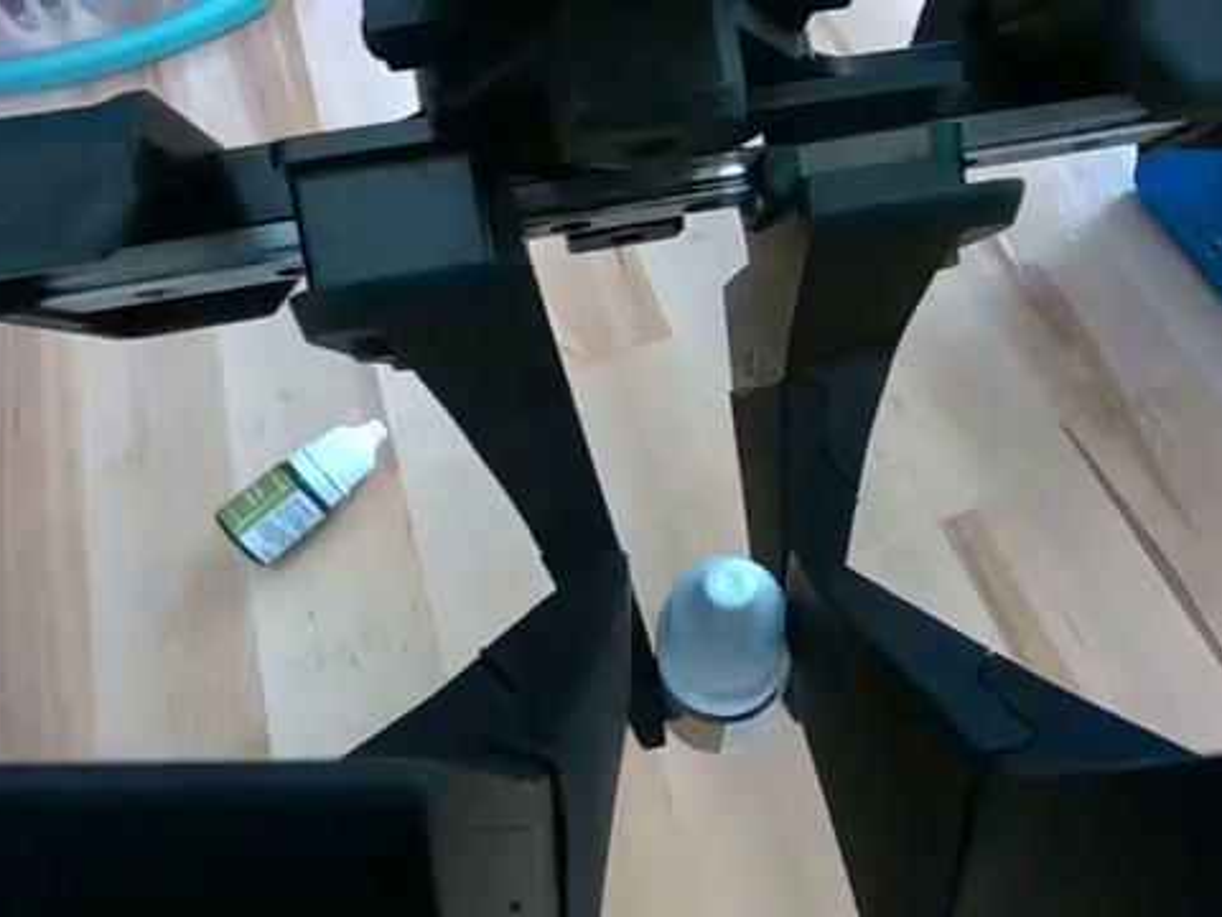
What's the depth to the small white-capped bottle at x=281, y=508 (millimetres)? 214 mm
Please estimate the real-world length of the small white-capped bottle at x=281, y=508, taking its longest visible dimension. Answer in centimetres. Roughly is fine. 5 cm
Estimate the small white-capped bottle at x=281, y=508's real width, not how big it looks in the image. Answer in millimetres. 17 mm
